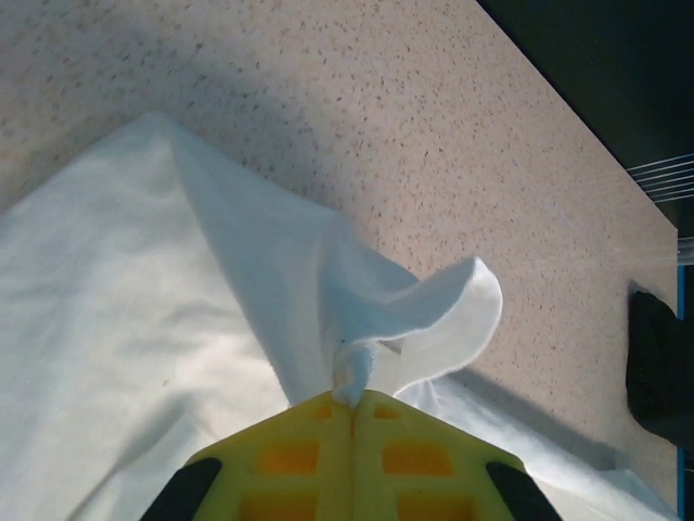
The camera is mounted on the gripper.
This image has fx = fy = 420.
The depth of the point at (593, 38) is 16 in.
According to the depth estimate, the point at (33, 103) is 7 in from the camera.
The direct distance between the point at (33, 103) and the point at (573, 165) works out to 20 in.
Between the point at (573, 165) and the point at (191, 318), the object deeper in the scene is the point at (573, 165).
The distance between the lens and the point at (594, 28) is 16 in.
